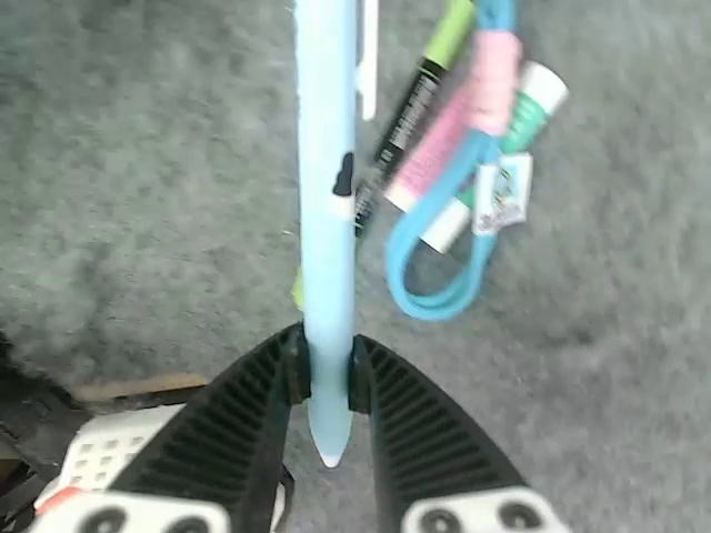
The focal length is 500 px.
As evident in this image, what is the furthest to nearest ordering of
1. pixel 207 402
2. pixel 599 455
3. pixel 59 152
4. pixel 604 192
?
pixel 599 455, pixel 604 192, pixel 59 152, pixel 207 402

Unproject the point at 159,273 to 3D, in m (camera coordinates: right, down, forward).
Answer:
(-0.090, 0.003, 0.217)

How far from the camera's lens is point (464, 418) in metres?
0.098

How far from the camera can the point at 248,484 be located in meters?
0.083

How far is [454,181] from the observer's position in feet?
0.655

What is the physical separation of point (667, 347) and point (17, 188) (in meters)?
0.304

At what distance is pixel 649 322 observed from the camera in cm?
24.8

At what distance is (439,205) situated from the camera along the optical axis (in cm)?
20.2

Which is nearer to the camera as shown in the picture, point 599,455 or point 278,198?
point 278,198

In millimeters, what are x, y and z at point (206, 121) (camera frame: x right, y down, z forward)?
(-64, -58, 201)

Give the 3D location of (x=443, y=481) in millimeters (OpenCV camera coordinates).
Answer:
(13, 36, 84)

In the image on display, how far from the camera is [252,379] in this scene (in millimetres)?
108

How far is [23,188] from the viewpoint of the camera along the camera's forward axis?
20.1cm

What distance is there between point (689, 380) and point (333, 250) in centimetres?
23.6

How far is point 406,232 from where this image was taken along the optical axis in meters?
0.206

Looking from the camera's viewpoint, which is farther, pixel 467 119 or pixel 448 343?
pixel 448 343

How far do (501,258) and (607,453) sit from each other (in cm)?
12.8

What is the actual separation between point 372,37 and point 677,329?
0.202 meters

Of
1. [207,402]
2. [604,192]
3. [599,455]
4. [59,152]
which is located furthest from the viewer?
[599,455]

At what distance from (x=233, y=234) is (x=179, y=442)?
13.7 cm

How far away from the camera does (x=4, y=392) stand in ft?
0.695

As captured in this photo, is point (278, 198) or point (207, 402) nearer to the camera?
point (207, 402)

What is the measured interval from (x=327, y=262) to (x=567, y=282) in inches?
6.39
